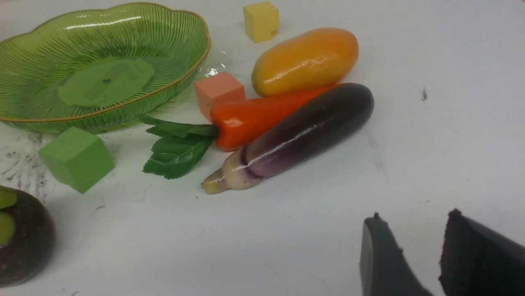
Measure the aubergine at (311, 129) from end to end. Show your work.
Real size ~ 16.4 cm
Opposite edges: (208, 193), (371, 92)
Size in pixels = sqrt((371 - 208)**2 + (193 - 92)**2) = 192 px
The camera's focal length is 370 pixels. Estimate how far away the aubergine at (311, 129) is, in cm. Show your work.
Distance from the camera = focal length * real size / size in pixels = 370 * 16.4 / 192 = 31.6 cm
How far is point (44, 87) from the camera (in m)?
0.428
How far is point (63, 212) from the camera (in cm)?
28.9
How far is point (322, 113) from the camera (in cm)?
30.2
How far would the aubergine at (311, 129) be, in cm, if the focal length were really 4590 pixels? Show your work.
Distance from the camera = focal length * real size / size in pixels = 4590 * 16.4 / 192 = 392.1 cm
